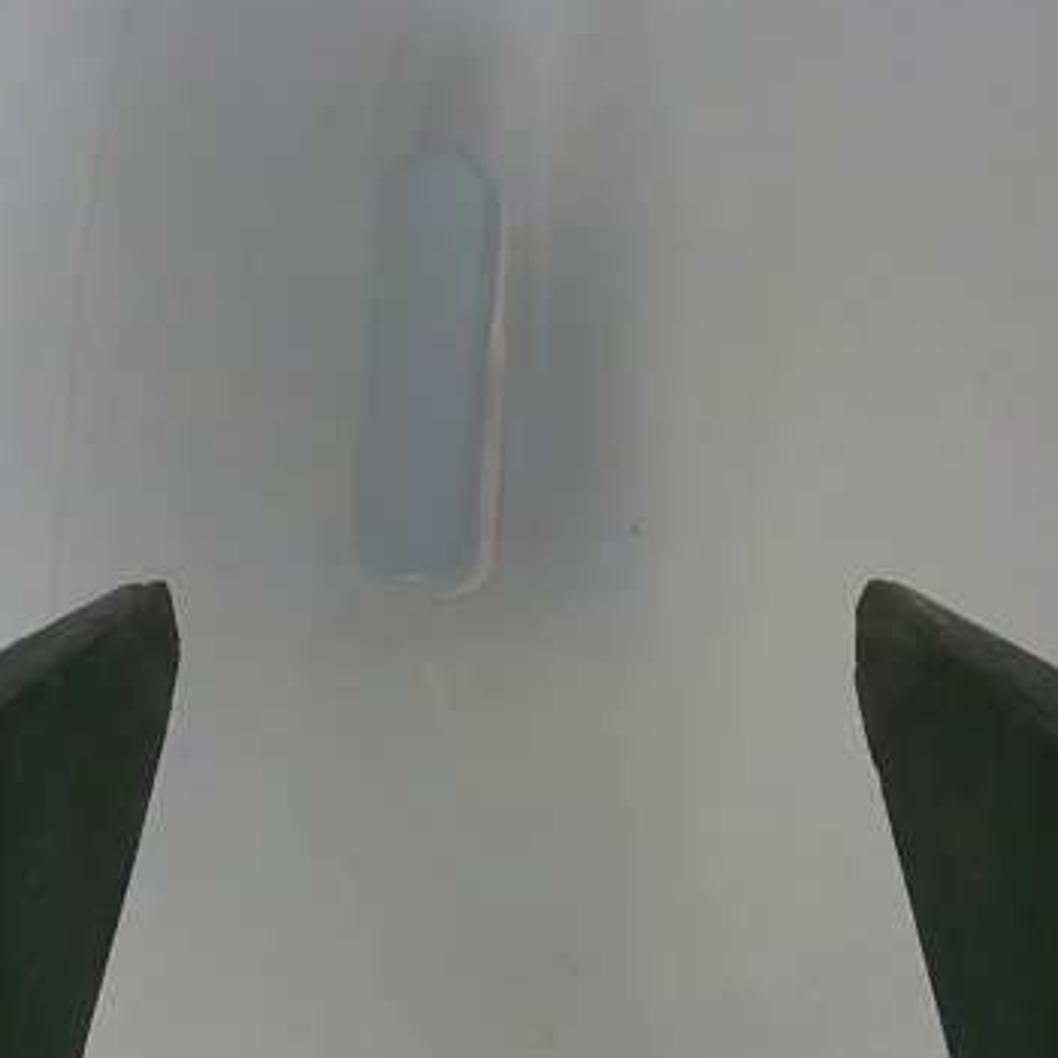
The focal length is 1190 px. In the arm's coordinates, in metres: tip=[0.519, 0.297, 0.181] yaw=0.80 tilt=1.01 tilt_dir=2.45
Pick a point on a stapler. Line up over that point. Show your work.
Stapler: at (436, 379)
Going straight down, the gripper lands at: (596, 611)
Offset right in the picture: about -0.041 m
Offset up in the picture: about 0.061 m
Picture right, in the arm's axes = (cos(yaw), sin(yaw)) = (cos(0.80), sin(0.80)) = (0.697, 0.717)
Picture up, in the arm's axes = (-sin(yaw), cos(yaw)) = (-0.717, 0.697)
Move = offset right * picture right + offset up * picture up = -0.041 * (0.697, 0.717) + 0.061 * (-0.717, 0.697) = (-0.072, 0.013) m
Target = tip + move = (0.519, 0.297) + (-0.072, 0.013) = (0.447, 0.310) m
Length of the move = sqrt((-0.072)^2 + 0.013^2) = 0.073 m
Lined up before moving (within 0.02 m)? 0.073 >= 0.02, so no
